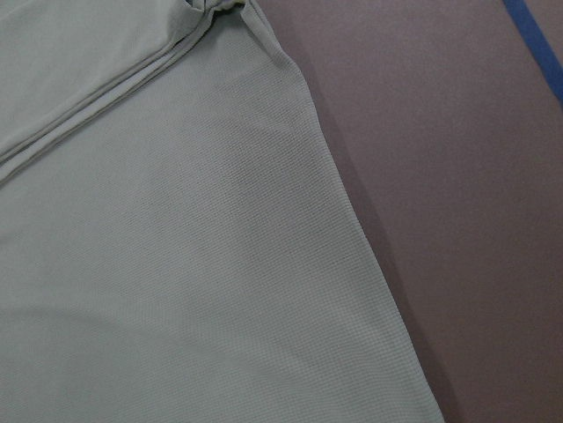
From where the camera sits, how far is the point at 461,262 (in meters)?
0.225

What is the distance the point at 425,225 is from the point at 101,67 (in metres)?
0.289

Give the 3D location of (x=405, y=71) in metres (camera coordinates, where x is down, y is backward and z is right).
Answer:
(-0.086, -0.252, 0.076)

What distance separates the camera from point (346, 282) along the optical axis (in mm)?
244

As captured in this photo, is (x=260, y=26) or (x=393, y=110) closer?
(x=393, y=110)

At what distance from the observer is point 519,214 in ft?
0.714

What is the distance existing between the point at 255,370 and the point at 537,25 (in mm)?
262

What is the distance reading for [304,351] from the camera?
0.811 ft

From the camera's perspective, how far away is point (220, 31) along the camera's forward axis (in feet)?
1.014

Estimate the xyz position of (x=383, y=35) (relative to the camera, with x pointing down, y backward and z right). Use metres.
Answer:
(-0.112, -0.261, 0.064)

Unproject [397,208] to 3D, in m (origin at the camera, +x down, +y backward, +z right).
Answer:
(-0.001, -0.241, 0.068)

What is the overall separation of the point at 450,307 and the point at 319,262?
0.078 m

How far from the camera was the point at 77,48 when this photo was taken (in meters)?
0.359

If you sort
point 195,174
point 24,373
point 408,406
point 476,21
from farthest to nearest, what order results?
point 24,373, point 195,174, point 476,21, point 408,406

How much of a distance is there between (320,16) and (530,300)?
21.8 cm

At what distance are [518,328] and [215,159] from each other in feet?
0.696

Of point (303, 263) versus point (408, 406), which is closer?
point (408, 406)

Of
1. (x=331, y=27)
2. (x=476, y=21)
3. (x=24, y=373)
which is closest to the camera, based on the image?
(x=476, y=21)

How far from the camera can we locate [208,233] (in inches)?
11.18

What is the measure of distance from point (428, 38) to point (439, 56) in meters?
0.014

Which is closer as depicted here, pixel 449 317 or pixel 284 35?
pixel 449 317

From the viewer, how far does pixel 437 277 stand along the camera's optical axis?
22.8cm

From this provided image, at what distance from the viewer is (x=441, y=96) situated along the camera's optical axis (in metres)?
0.242
